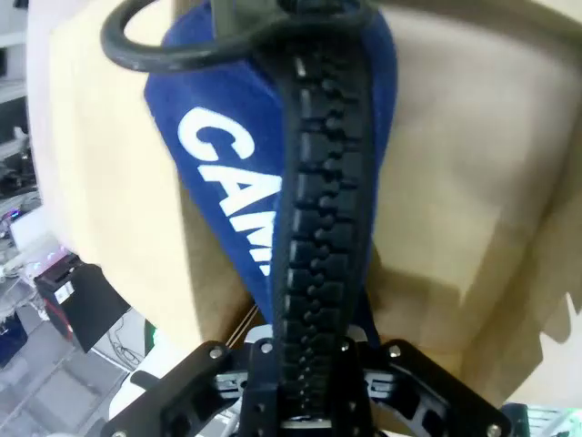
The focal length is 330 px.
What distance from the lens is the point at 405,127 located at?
0.17 m

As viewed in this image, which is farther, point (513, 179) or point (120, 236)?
point (120, 236)

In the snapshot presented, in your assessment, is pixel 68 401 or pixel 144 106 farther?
pixel 68 401

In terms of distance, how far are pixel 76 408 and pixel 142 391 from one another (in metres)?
3.61

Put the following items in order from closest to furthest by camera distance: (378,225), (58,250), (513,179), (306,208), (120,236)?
(306,208)
(513,179)
(120,236)
(378,225)
(58,250)

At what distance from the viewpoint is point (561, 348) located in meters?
0.20

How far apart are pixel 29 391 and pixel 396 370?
4.04 meters

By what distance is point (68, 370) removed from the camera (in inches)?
110.81

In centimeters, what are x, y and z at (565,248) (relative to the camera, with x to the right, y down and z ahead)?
(14.2, 1.3, 12.7)

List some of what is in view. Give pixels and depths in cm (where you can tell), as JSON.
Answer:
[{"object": "case", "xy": [227, 183]}, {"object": "box floor", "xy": [454, 183], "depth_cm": 18.0}]

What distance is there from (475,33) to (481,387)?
21.8cm

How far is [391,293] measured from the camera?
0.23m

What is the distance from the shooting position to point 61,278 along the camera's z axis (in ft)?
4.91

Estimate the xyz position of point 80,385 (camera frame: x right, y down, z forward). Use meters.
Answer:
(-2.344, 1.788, 2.799)

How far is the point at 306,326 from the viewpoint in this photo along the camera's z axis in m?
0.08

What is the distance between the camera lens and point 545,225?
0.16 m

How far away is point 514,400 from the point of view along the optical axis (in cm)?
24.5

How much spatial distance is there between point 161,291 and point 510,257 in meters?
0.23
